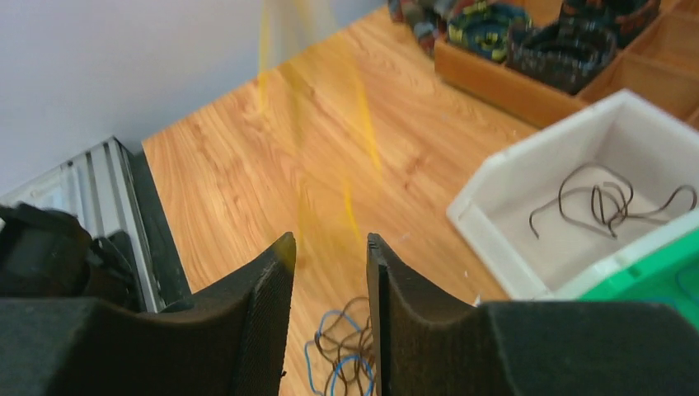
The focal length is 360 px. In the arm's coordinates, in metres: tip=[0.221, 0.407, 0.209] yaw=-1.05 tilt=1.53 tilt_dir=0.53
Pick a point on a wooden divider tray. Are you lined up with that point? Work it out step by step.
Wooden divider tray: pixel (654, 68)
Spot straight below the gripper: (386, 357)
Offset right in the image ≈ 0.291 m
Offset up in the image ≈ 0.239 m
Image right, in the arm's axes = (cos(yaw), sin(yaw)) = (cos(-1.05), sin(-1.05)) = (0.498, -0.867)
Image up, in the arm's axes = (-sin(yaw), cos(yaw)) = (0.867, 0.498)
Move = offset right · image right + offset up · image up = 0.291 · (0.498, -0.867) + 0.239 · (0.867, 0.498) = (0.352, -0.133) m
New position = tip + move = (0.221, 0.407) + (0.352, -0.133) = (0.573, 0.274) m
Length of the move = √(0.352² + (-0.133)²) = 0.376 m
Lined up (within 0.02 m)? 0.376 ≥ 0.02, so no
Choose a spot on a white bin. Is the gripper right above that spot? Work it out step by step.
White bin: pixel (622, 134)
Spot straight below the gripper: (386, 357)
Offset right in the image ≈ 0.230 m
Offset up in the image ≈ 0.160 m
Image right, in the arm's axes = (cos(yaw), sin(yaw)) = (cos(-1.05), sin(-1.05)) = (0.498, -0.867)
Image up, in the arm's axes = (-sin(yaw), cos(yaw)) = (0.867, 0.498)
Move = offset right · image right + offset up · image up = 0.230 · (0.498, -0.867) + 0.160 · (0.867, 0.498) = (0.253, -0.120) m
New position = tip + move = (0.221, 0.407) + (0.253, -0.120) = (0.474, 0.287) m
Length of the move = √(0.253² + (-0.120)²) = 0.280 m
Lined up (within 0.02 m)? 0.280 ≥ 0.02, so no
